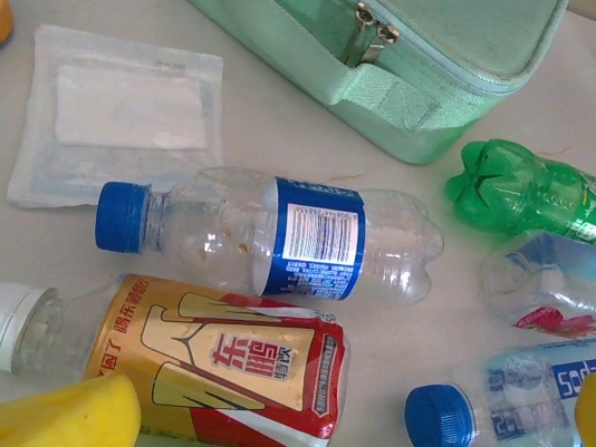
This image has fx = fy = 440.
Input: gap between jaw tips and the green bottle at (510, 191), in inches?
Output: 8.3 in
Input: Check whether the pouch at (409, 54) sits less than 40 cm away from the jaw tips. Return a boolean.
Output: true
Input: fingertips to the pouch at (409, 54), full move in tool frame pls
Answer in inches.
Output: 1.2 in to the right; 2.3 in up; 7.5 in forward
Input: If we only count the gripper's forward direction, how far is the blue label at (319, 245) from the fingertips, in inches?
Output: 4.0 in
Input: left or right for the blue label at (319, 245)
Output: left
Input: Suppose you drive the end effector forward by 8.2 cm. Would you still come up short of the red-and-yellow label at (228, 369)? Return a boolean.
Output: false
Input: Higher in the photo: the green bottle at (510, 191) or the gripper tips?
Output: the green bottle at (510, 191)
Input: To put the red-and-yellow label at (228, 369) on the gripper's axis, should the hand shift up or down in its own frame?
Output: down
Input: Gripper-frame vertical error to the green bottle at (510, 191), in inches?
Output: 0.8 in down
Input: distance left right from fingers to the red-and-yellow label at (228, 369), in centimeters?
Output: 4.5 cm to the left
